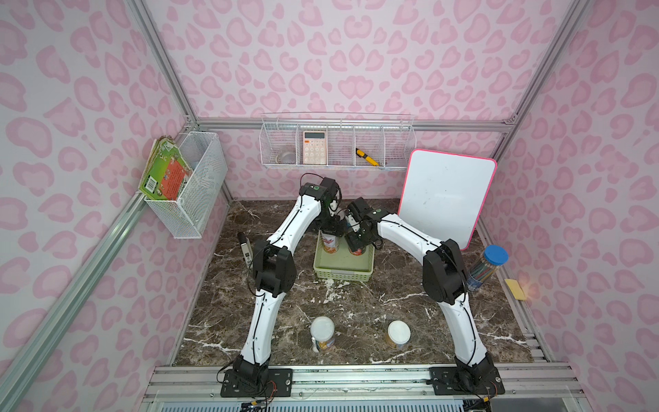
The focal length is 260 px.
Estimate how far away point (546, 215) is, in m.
0.87
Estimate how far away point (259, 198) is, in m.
1.27
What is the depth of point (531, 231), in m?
0.93
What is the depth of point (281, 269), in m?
0.59
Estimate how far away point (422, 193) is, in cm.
94.0
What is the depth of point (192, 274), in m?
0.98
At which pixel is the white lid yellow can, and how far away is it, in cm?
(322, 328), 71.7 cm
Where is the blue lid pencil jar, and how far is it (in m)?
(495, 255), 0.796 m
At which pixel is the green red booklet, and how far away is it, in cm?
(166, 171), 74.4 cm
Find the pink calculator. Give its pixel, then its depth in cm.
(314, 141), 96.5 cm
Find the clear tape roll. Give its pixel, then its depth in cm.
(289, 158), 99.2 cm
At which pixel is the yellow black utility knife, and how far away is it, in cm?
(360, 153), 100.7 cm
